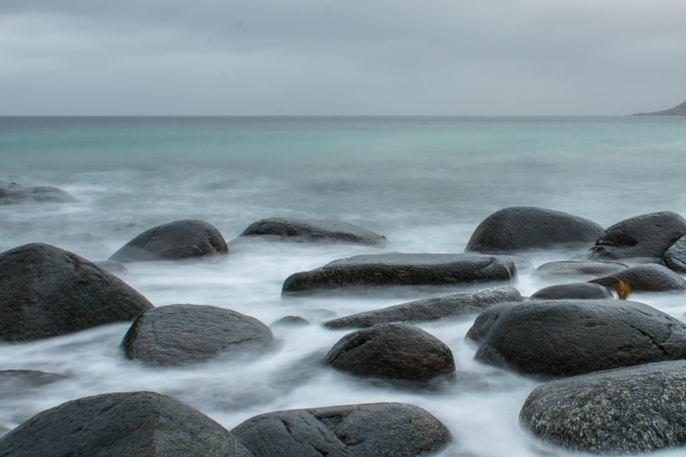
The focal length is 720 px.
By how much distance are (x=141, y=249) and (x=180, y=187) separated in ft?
29.7

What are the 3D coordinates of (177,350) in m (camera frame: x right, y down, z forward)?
(-0.92, 0.70, 4.29)

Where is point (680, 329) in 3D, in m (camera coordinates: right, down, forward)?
(1.70, 0.51, 3.39)

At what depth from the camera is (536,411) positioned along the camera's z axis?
3005mm

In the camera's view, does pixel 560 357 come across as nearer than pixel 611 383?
No

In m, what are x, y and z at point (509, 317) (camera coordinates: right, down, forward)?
(0.91, 0.49, 3.80)

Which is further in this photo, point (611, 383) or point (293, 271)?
point (293, 271)

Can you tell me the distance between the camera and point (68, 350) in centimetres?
462

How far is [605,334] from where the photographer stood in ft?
11.1

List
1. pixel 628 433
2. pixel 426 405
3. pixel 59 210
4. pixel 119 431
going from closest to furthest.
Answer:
pixel 119 431
pixel 628 433
pixel 426 405
pixel 59 210

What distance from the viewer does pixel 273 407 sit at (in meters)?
3.68

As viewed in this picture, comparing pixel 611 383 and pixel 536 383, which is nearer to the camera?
pixel 611 383

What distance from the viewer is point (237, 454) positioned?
6.78 feet

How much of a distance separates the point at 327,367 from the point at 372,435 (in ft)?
4.01

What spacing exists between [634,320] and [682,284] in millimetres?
2430

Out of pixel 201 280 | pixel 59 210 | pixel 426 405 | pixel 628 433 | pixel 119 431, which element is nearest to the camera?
pixel 119 431

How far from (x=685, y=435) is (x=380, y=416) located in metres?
1.21

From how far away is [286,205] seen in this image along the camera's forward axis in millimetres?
13717

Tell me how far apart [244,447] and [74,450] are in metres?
0.44

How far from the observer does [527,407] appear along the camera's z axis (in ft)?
10.1

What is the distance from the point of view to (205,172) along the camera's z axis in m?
19.8

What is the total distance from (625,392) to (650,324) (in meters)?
0.76

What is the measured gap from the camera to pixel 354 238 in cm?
847
